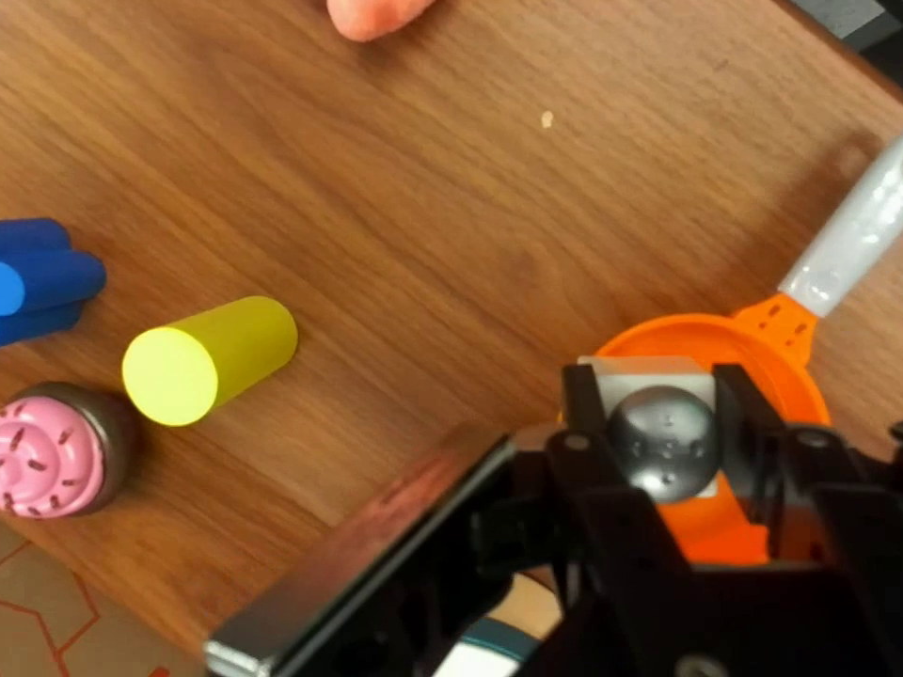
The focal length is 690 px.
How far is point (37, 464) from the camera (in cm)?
23.5
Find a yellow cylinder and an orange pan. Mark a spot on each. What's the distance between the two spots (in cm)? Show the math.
Yellow cylinder: pixel (194, 360), depth: about 20.8 cm
Orange pan: pixel (758, 339), depth: about 22.0 cm
Offset in the image plane: about 17.4 cm
Depth offset = 22.0 - 20.8 = 1.2 cm
Total distance = sqrt(offset in the image plane^2 + depth offset^2) = sqrt(17.4^2 + 1.2^2) = 17.4 cm
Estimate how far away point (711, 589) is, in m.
0.084
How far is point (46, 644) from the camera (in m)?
0.296
